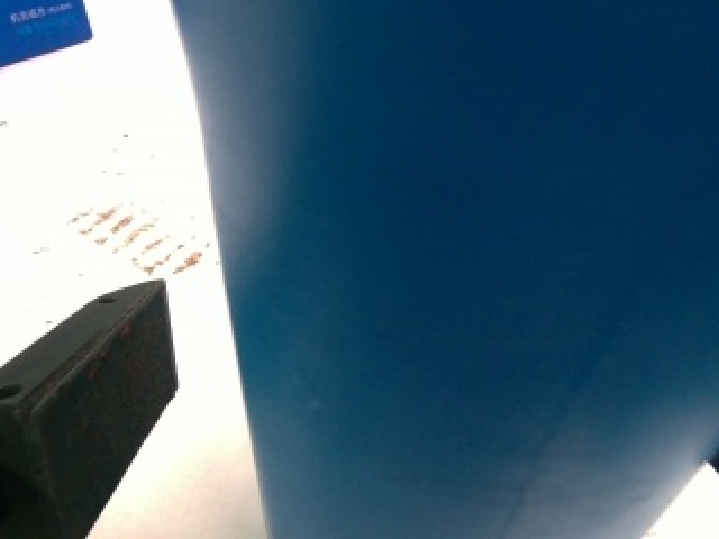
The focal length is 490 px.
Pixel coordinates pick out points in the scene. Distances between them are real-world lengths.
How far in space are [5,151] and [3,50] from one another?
0.130 m

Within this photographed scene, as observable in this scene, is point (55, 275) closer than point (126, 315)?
No

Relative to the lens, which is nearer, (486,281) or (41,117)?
(486,281)

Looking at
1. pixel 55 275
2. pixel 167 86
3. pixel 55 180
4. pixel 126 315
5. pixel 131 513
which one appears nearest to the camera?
pixel 126 315

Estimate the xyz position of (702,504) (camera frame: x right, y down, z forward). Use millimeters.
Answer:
(107, 73, 152)

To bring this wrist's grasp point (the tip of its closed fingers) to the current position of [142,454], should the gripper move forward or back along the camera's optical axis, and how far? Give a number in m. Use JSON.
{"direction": "forward", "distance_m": 0.041}

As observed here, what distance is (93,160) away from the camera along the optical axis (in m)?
0.270

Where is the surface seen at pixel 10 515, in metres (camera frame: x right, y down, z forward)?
(-0.043, 0.031, 0.060)

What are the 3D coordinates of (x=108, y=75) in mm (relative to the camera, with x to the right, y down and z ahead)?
(-182, -141, 352)

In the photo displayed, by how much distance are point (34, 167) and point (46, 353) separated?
24.6 cm

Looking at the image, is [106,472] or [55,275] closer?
[106,472]

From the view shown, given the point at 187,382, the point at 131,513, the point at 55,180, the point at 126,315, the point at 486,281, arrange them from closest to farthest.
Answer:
the point at 486,281 → the point at 126,315 → the point at 131,513 → the point at 187,382 → the point at 55,180

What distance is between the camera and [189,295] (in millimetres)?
202

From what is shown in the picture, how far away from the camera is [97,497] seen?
7.0cm

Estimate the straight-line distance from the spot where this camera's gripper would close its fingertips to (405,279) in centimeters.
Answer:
5.6

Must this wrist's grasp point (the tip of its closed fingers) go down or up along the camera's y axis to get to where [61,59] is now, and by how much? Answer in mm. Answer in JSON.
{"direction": "up", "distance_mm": 166}

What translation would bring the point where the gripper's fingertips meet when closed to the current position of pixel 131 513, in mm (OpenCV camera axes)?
(-75, 64, 28)

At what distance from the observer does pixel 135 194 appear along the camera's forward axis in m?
0.249

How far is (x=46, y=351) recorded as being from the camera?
67mm

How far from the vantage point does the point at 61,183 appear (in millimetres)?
253

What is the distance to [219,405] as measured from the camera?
0.167m

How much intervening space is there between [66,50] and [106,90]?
0.292ft

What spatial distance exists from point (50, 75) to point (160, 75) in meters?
0.077

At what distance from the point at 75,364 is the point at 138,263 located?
6.33 inches

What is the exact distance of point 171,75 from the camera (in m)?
0.356

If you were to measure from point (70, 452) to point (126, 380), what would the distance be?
15 millimetres

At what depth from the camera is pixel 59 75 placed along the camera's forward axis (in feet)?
1.140
